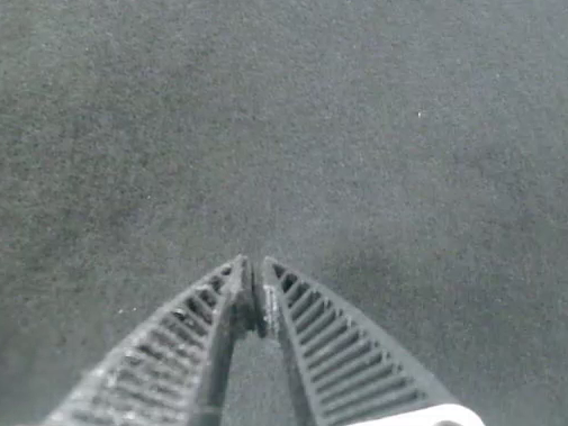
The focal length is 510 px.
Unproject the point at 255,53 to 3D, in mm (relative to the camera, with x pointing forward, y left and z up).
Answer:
(221, 12, 69)

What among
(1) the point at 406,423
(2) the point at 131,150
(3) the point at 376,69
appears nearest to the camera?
(1) the point at 406,423

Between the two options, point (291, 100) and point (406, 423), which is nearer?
point (406, 423)

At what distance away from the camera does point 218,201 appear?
194mm

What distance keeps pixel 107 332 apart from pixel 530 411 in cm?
14.7

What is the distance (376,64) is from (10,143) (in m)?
0.152

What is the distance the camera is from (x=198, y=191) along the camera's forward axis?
194 mm

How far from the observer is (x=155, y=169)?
196 millimetres

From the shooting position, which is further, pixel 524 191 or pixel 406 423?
pixel 524 191

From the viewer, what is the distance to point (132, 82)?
209mm

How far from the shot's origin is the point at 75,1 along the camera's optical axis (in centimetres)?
22.0

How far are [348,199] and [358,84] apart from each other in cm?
5.5

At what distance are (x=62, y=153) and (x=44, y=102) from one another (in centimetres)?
2.4

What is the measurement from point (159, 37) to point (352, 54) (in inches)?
3.31

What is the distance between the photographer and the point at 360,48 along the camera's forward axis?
22.8 cm

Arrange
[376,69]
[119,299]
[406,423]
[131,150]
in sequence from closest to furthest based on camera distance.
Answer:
[406,423]
[119,299]
[131,150]
[376,69]

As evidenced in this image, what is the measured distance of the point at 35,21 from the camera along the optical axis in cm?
21.5

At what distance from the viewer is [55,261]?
18.0cm

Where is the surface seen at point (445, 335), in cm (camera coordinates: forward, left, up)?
(18.4, -5.8, -4.4)

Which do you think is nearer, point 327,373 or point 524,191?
point 327,373

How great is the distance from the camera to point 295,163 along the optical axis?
0.666 ft

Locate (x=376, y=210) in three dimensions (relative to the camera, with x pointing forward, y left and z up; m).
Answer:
(0.199, -0.036, 0.001)

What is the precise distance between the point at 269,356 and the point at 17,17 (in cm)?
17.3
